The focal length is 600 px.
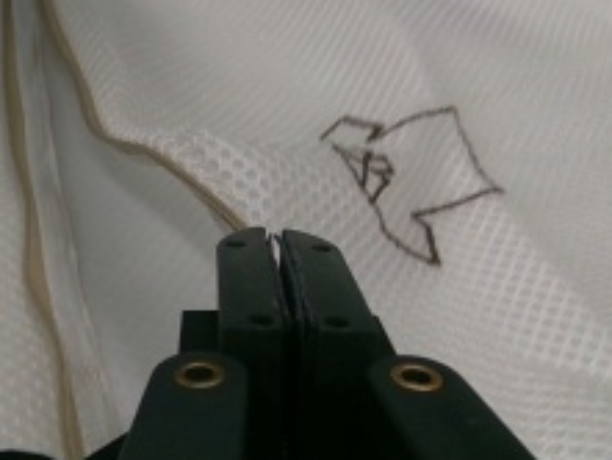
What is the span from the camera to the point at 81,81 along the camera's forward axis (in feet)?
0.597

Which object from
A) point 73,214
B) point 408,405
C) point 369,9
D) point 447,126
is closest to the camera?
point 408,405

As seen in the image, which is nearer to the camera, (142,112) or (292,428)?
(292,428)

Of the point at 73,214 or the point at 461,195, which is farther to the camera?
the point at 461,195

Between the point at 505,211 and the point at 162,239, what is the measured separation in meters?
0.106

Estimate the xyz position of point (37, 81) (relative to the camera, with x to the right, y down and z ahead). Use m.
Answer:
(-0.087, -0.048, 0.186)

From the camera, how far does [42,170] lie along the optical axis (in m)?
0.167

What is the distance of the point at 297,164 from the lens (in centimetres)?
16.2

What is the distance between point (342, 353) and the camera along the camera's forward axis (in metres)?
0.079

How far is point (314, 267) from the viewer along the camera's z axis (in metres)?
0.096

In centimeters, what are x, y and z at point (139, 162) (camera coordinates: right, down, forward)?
(-4.6, -1.9, 16.2)

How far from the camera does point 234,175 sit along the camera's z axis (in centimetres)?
14.8

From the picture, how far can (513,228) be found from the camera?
19.0cm

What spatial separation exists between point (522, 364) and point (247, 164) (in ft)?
0.284

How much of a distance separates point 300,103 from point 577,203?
9.3cm

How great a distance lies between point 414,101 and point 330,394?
5.93 inches

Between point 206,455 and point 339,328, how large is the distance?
0.028 m

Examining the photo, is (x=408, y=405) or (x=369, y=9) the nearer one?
(x=408, y=405)

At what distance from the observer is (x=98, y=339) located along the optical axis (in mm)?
139

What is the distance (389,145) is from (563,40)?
0.117 m

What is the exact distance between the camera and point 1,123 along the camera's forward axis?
175mm

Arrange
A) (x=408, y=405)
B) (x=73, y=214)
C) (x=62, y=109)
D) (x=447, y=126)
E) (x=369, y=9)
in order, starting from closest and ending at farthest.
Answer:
1. (x=408, y=405)
2. (x=73, y=214)
3. (x=62, y=109)
4. (x=447, y=126)
5. (x=369, y=9)

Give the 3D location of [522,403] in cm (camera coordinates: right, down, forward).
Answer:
(5.2, 4.2, 15.3)
